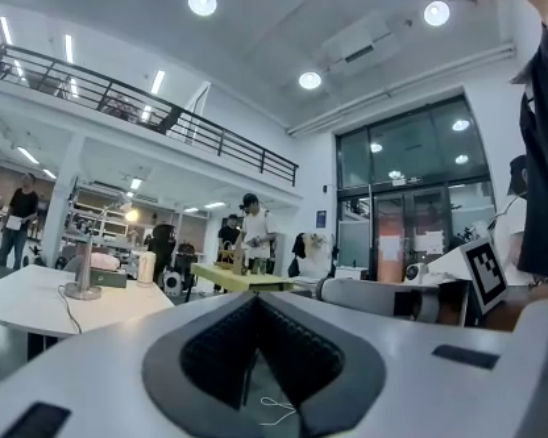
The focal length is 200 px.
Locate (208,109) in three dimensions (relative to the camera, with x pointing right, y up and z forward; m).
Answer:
(-1.513, 2.570, 4.114)

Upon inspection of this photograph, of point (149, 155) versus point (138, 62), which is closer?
point (149, 155)

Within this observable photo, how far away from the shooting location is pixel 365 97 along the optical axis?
412.1cm

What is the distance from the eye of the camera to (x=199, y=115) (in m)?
4.019

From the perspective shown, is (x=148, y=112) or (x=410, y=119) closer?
(x=148, y=112)

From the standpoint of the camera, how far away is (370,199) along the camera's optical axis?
445.8 centimetres

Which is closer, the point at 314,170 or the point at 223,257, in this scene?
the point at 223,257

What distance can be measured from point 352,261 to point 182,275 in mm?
3711

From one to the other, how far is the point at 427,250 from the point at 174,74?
24.591 feet

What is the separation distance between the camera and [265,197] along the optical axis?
196.70 inches

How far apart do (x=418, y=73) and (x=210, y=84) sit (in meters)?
4.949

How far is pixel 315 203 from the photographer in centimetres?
528.8

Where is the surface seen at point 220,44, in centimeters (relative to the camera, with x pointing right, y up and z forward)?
(-123.9, 428.6, 371.3)

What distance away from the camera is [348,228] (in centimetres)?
484.6

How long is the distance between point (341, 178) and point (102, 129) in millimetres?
5440

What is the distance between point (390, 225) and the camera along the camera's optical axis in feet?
13.480

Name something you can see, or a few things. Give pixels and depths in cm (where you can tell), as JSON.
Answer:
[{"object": "small box", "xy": [106, 278], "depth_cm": 73.5}, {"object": "white cup", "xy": [146, 266], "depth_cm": 90.9}, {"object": "white bench", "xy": [16, 303]}]

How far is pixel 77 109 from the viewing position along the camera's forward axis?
6.531 ft
